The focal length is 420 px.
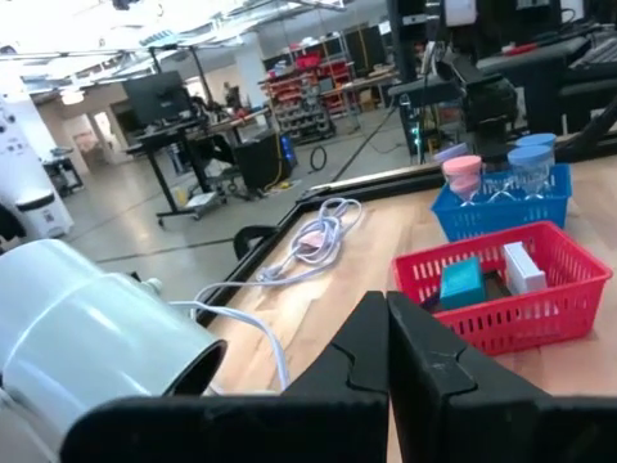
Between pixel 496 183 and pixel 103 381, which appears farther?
pixel 496 183

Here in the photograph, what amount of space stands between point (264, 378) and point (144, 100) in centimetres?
392.0

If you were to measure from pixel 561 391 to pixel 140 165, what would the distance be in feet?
18.192

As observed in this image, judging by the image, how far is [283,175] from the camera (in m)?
4.353

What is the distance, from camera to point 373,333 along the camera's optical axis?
0.079 metres

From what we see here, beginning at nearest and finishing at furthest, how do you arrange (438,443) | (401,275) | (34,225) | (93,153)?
(438,443) < (401,275) < (34,225) < (93,153)

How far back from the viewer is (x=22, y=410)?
27.4 centimetres

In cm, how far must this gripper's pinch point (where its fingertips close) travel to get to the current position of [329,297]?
37.9

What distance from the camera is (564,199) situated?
0.402 m

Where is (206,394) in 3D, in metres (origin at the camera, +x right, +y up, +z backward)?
(-0.088, -0.142, -0.371)

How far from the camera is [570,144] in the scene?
0.619 metres

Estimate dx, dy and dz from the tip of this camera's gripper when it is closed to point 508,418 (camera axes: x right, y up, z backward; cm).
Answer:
(-0.1, 0.0, 6.7)

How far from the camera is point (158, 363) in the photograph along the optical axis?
0.891 ft

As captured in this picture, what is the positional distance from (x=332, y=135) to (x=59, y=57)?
305.9 cm

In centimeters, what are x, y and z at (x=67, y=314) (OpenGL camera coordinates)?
(-14.9, -5.2, -27.4)

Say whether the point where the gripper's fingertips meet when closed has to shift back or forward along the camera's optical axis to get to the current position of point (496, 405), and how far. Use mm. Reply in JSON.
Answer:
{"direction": "back", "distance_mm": 63}

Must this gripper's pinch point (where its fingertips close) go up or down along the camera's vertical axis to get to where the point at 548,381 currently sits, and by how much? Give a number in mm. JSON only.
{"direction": "down", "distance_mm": 85}

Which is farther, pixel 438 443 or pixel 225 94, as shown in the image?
pixel 225 94

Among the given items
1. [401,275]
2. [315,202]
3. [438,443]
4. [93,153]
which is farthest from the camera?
[93,153]

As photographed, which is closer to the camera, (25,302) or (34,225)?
(25,302)

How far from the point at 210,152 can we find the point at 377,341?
186.72 inches

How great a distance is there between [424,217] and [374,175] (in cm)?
23.7

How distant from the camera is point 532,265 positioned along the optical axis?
313 millimetres

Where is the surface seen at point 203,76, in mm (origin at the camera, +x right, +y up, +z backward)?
(-1172, 1759, -4871)

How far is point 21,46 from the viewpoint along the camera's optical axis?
4583 millimetres

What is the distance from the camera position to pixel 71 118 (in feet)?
16.393

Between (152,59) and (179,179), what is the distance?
133.5cm
